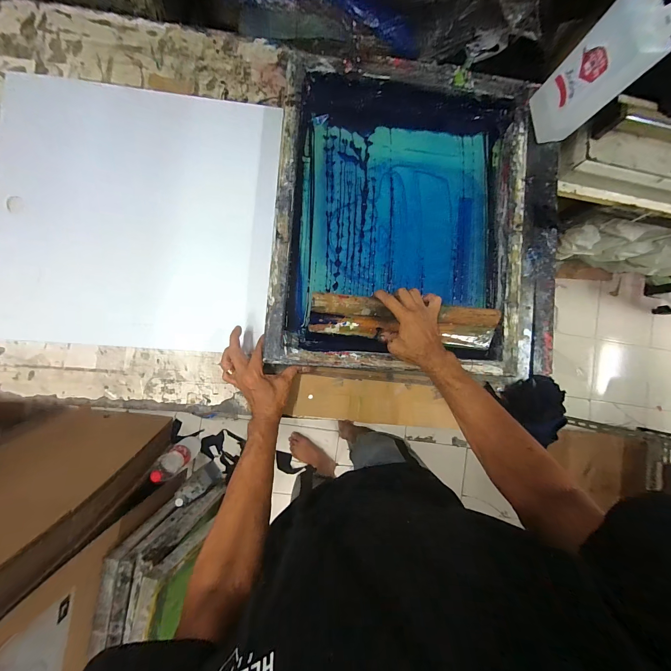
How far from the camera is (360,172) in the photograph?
0.568 meters

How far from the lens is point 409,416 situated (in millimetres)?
558

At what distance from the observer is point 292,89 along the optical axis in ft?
1.696

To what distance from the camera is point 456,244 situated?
0.581m

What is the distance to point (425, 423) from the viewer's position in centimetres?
55.7

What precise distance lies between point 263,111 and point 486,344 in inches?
23.39

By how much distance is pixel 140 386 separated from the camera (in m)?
0.526

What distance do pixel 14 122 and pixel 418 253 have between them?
736mm

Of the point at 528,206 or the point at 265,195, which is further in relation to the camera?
the point at 528,206

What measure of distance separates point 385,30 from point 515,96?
15.28 inches

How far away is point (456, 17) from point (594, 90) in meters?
0.340

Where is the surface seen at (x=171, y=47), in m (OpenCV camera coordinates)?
(-0.297, -0.523, 0.542)

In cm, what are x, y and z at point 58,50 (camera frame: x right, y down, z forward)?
(-48.8, -50.2, 52.6)

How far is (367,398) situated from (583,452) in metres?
1.366

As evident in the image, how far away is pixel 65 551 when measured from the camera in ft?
2.260

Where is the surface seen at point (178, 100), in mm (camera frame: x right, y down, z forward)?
(-280, -420, 534)

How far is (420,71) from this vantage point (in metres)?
0.556

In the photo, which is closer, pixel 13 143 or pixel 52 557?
pixel 13 143

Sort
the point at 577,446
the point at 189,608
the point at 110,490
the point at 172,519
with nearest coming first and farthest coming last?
the point at 189,608 → the point at 110,490 → the point at 172,519 → the point at 577,446

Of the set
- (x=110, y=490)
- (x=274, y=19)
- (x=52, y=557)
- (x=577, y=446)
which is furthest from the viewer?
(x=577, y=446)

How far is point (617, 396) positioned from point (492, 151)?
1.551m

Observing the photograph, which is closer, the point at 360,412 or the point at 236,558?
the point at 236,558

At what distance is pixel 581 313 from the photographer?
4.708 feet
